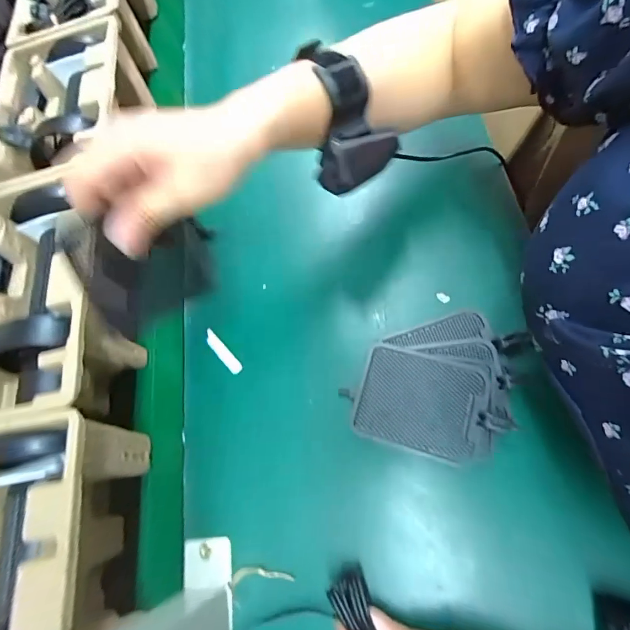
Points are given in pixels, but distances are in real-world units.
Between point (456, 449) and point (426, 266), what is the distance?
17.6cm

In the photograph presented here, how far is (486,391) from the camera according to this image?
0.30 metres

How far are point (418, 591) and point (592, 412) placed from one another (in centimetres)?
17.6

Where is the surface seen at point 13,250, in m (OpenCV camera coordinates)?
(-0.290, -0.062, 0.361)

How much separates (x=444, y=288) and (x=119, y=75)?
1.496ft

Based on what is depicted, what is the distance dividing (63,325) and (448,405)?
1.067 feet

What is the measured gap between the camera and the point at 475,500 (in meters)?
0.29

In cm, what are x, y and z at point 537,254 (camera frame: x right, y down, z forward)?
(12.7, -3.4, 21.3)

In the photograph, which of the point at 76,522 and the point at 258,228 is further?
the point at 258,228

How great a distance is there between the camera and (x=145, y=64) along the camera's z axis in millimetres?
549

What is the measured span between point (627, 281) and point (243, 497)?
31.6 centimetres

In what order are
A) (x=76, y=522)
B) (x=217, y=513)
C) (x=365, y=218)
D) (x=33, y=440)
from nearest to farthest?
(x=76, y=522) → (x=33, y=440) → (x=217, y=513) → (x=365, y=218)

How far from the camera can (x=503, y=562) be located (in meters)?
0.27

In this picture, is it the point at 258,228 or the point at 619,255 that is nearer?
the point at 619,255

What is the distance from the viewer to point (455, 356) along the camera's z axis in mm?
313

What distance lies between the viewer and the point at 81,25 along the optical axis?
446 mm

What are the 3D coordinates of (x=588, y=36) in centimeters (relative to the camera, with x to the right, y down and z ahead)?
(13.3, -13.5, 18.2)

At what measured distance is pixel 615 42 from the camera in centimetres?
17.8

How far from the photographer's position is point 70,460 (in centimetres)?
25.2

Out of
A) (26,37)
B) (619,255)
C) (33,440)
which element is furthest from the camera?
(26,37)

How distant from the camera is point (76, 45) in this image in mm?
436

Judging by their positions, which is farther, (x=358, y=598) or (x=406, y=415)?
(x=406, y=415)

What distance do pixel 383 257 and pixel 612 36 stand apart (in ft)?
0.77
